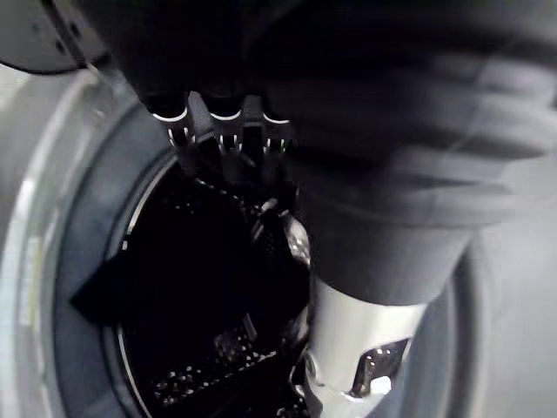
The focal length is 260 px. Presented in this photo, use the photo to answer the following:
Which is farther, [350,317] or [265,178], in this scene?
[265,178]

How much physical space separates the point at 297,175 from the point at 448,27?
41 mm

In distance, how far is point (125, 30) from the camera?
0.061 m

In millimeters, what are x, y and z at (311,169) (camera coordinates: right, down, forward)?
(6, -12, 64)

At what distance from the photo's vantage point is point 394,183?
0.184 feet

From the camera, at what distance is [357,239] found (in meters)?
0.066

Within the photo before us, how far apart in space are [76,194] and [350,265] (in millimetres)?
303

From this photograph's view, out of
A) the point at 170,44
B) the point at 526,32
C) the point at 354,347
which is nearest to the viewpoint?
the point at 526,32

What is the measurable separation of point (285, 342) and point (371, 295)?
0.452ft

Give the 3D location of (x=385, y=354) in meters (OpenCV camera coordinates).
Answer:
(0.033, 0.045, 0.086)

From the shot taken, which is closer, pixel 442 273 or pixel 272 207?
pixel 442 273

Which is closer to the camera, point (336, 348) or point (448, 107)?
point (448, 107)

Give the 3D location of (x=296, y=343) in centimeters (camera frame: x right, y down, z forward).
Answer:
(0.8, 8.9, 18.5)

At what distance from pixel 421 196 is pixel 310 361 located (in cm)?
7.7

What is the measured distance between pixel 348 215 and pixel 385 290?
0.97 inches

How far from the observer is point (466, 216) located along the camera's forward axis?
5.7cm

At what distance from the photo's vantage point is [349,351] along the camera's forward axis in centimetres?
8.6

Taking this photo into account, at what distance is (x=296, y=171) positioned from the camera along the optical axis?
6.8cm

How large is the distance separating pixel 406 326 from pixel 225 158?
0.118 meters

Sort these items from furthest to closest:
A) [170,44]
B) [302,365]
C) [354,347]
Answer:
[302,365]
[354,347]
[170,44]

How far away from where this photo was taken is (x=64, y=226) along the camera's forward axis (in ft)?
0.876

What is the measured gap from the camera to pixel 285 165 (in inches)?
2.82

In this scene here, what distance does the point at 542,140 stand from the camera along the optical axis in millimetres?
50
